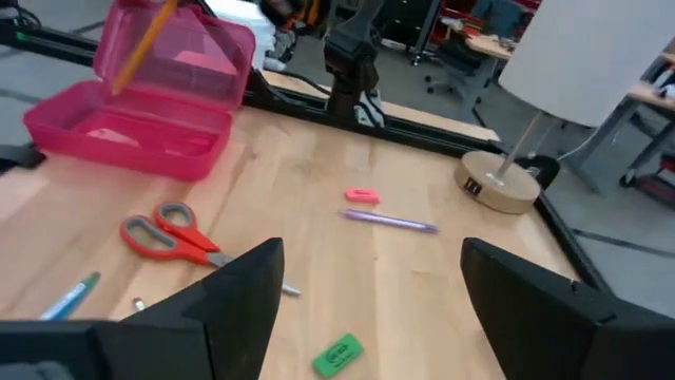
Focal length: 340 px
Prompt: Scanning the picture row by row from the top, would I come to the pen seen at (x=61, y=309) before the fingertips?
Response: No.

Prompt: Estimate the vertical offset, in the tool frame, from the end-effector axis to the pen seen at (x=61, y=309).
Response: The up/down offset of the pen seen at (x=61, y=309) from the tool axis, in the gripper's frame, is 13 cm down.

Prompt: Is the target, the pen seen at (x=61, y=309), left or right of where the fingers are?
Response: With the gripper as reference, the pen seen at (x=61, y=309) sits to the left.

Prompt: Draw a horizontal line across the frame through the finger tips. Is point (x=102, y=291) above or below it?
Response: Point (x=102, y=291) appears below the finger tips in the frame.

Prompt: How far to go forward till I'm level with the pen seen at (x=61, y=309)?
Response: Along the tool axis, the pen seen at (x=61, y=309) sits beyond the tool tip by 12 cm.

